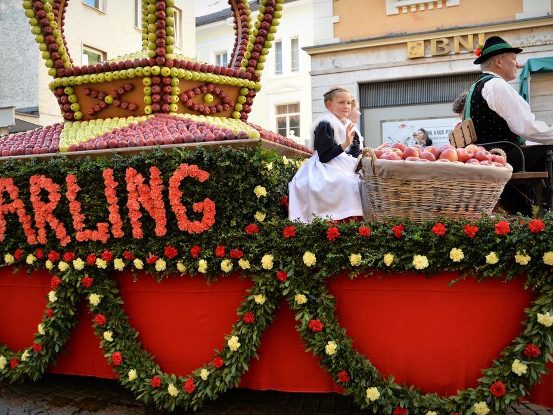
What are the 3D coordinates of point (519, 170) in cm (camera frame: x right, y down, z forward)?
(175, -27, 384)

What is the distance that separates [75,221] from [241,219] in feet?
3.85

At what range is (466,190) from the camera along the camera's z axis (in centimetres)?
301

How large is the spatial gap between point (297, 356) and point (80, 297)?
5.11ft

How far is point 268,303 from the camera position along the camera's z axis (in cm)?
312

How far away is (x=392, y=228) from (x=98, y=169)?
196 cm

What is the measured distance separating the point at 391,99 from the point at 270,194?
28.4 ft

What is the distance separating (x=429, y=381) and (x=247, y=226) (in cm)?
137

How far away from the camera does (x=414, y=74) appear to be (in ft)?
36.2

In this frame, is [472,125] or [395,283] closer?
[395,283]

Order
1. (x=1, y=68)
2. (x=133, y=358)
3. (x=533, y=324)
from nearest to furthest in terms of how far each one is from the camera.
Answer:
(x=533, y=324) → (x=133, y=358) → (x=1, y=68)

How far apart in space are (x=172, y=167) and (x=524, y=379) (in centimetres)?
231

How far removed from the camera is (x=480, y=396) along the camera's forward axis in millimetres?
2769

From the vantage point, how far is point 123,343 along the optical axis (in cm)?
342

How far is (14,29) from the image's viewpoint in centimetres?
1635

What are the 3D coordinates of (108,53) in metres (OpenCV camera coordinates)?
(-5.84, -5.35, 17.80)

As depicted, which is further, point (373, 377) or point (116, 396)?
point (116, 396)

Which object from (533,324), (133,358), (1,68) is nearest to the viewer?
(533,324)

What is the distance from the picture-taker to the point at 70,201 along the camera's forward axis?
3.52 meters

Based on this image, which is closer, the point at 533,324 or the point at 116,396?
the point at 533,324

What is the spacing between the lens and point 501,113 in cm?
384

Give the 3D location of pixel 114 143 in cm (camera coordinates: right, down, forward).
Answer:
(-114, -45, 362)

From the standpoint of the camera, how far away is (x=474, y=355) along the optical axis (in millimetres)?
2910
